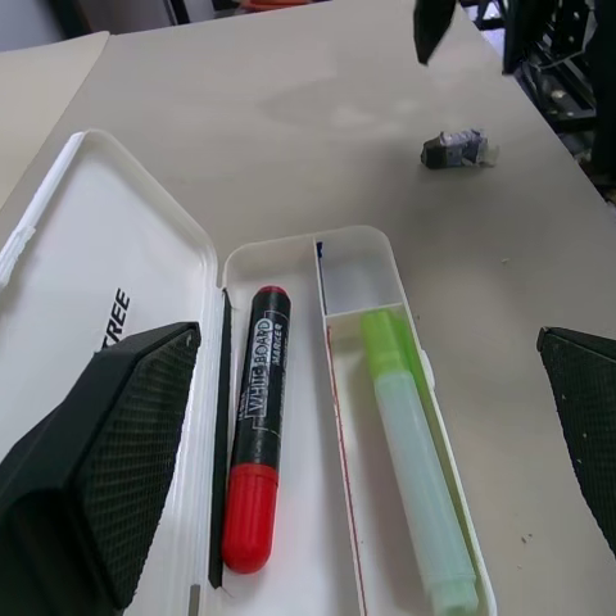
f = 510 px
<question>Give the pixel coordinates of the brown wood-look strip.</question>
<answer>I can't spot any brown wood-look strip.</answer>
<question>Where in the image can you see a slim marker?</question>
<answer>(254, 444)</answer>
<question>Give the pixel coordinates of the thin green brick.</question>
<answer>I can't tell, because I don't see any thin green brick.</answer>
